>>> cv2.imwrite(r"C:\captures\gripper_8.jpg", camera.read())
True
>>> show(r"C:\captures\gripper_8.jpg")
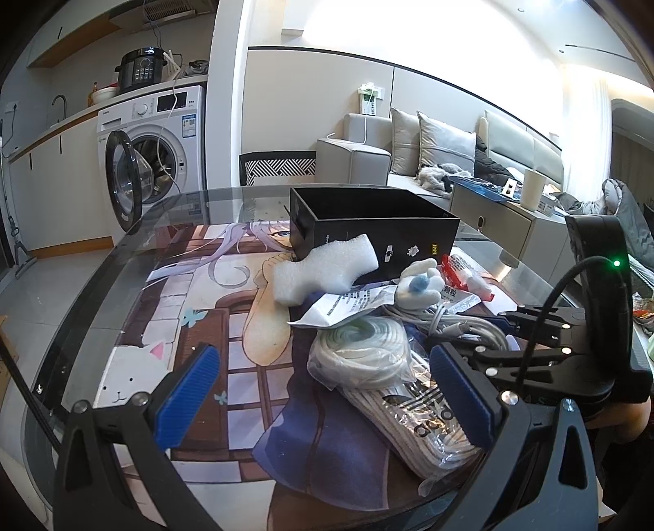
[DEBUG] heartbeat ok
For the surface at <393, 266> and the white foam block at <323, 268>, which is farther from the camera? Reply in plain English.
The surface at <393, 266> is more distant.

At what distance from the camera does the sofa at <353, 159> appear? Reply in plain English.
961 millimetres, roughly.

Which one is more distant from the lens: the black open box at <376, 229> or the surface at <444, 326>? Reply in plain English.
The black open box at <376, 229> is farther.

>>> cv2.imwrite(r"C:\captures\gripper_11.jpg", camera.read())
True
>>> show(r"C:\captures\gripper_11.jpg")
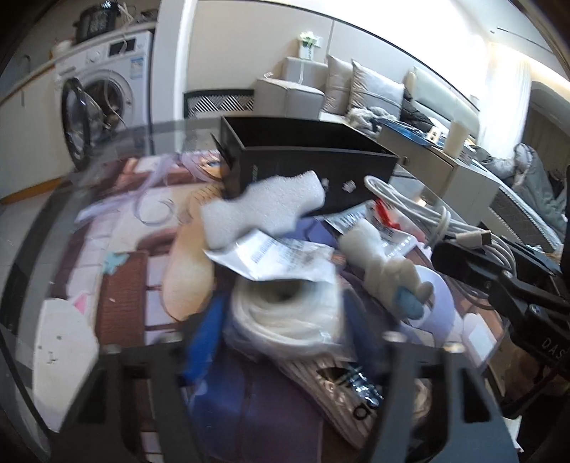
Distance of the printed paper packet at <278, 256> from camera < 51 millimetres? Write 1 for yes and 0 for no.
0

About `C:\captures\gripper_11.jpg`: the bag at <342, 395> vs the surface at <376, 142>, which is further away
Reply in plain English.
It would be the surface at <376, 142>.

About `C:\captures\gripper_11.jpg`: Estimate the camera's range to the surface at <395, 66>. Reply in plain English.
Somewhere near 1352 millimetres.

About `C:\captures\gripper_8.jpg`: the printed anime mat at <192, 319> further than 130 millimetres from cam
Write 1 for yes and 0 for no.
1

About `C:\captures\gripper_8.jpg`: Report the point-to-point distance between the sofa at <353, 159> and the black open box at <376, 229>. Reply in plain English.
It's about 852 millimetres.

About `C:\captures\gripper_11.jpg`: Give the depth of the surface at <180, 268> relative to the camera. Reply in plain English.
151 millimetres from the camera.

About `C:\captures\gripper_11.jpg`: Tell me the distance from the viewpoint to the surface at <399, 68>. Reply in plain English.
Estimated at 1371 millimetres.

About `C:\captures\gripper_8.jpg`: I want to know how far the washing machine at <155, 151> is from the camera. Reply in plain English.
Around 892 millimetres.

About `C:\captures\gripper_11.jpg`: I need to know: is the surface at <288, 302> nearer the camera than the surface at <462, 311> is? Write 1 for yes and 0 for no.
1

